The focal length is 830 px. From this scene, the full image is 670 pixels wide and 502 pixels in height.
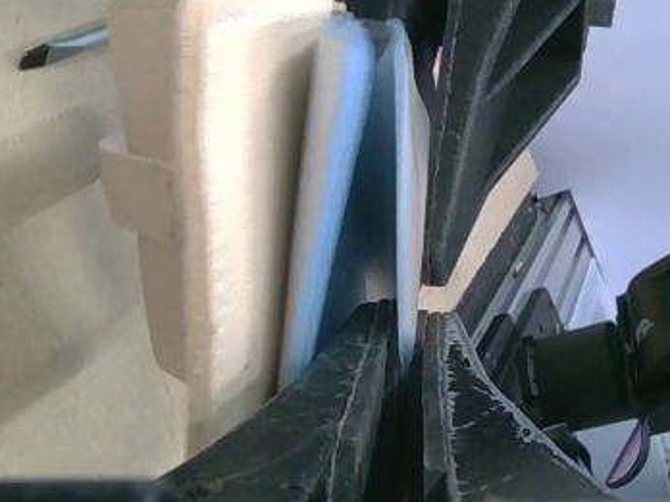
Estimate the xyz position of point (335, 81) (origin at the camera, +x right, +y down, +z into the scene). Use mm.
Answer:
(0, -24, 115)

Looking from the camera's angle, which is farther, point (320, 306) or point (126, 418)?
point (126, 418)

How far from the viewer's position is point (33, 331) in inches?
9.57

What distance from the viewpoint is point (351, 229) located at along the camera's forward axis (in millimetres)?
123

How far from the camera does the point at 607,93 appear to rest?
730 millimetres

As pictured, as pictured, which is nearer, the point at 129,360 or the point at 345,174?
the point at 345,174

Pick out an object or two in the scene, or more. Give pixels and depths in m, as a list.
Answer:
- card holder [210, 202]: 0.108 m
- pale blue pocket [347, 154]: 0.117 m

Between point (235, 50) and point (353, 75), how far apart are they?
18mm

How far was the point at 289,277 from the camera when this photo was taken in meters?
0.12

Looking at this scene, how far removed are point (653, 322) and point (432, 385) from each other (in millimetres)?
400

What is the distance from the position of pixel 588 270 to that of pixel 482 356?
0.30 m

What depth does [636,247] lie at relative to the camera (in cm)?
77.4

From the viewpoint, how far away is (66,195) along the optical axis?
265 millimetres

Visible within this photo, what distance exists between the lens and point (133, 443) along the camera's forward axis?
26.2 cm

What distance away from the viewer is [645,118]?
72.3 cm

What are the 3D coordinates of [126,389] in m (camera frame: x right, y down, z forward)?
(-0.062, 0.041, 0.265)

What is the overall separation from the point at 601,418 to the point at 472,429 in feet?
1.42

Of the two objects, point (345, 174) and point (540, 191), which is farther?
point (540, 191)
